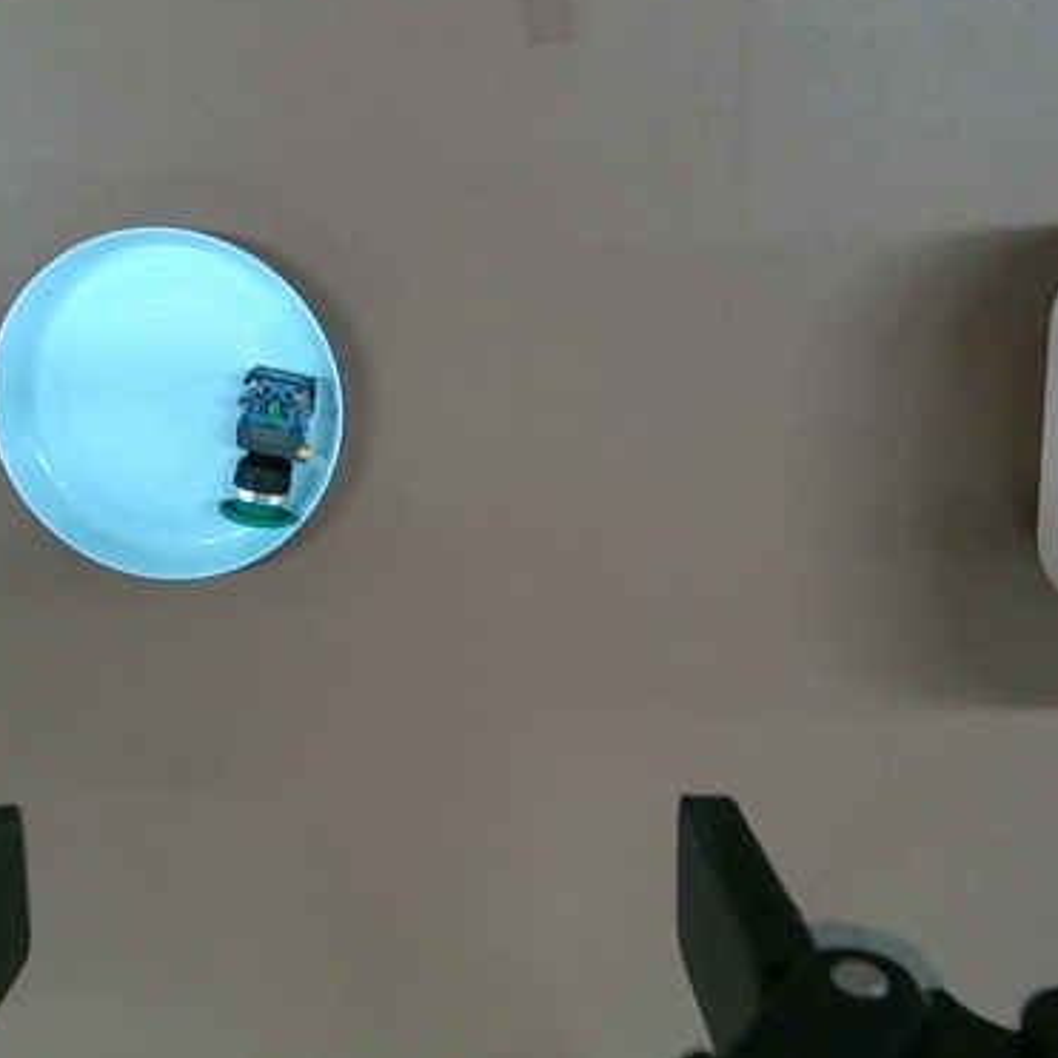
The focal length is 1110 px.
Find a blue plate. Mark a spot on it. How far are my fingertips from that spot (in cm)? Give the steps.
Where the fingertips would meet: at (358, 820), depth ≈ 16.4 cm
Blue plate: at (129, 340), depth ≈ 57.7 cm
Ahead = object depth - fingertip depth = 57.7 - 16.4 = 41.3 cm
Right of the fingertips ≈ -14.5 cm
Down from the fingertips ≈ -9.5 cm
Distance = √(ahead² + right² + down²) = √(41.3² + (-14.5)² + (-9.5)²) = 44.8 cm
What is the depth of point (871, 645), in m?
0.588
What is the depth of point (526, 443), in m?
0.577
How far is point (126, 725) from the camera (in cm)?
62.3
